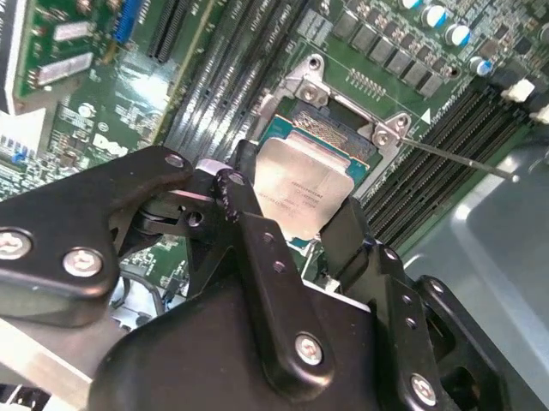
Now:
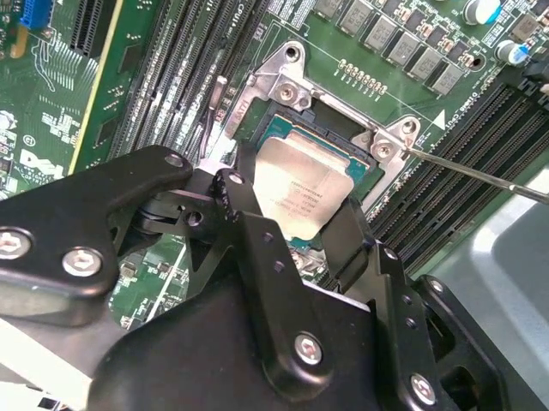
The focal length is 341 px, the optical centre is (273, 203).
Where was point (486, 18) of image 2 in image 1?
[460, 41]
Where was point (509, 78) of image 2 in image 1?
[478, 85]
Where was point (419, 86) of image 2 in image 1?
[410, 90]
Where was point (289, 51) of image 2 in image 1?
[312, 62]
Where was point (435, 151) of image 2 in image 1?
[422, 141]
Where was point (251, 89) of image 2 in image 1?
[281, 90]
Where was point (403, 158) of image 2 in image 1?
[397, 146]
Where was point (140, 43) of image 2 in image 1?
[201, 54]
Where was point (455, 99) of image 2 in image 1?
[438, 100]
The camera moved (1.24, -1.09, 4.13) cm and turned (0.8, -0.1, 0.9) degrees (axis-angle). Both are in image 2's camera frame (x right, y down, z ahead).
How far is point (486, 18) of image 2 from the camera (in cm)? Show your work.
In image 1: (460, 41)
Lens distortion: small
With the camera's turn undone = (460, 41) rotated by (-0.8, 0.1, -0.9) degrees = (457, 44)
Shift in x = 457 − 486 = -29 px
Pixels from centre = 457 − 273 = 184 px
Depth = (focal length × move right − pixels from centre × move ahead) / shift = (341 × 1.24 − 184 × 4.13) / (-29) = (422.84 − 759.92) / (-29) = -337.08 / (-29) = 11.6 cm
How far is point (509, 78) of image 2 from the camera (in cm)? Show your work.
In image 1: (478, 85)
Lens distortion: small
With the camera's turn undone = (478, 85) rotated by (-0.8, 0.1, -0.9) degrees = (476, 87)
Shift in x = 476 − 509 = -33 px
Pixels from centre = 476 − 273 = 203 px
Depth = (focal length × move right − pixels from centre × move ahead) / shift = (341 × 1.24 − 203 × 4.13) / (-33) = (422.84 − 838.39) / (-33) = -415.55 / (-33) = 12.6 cm
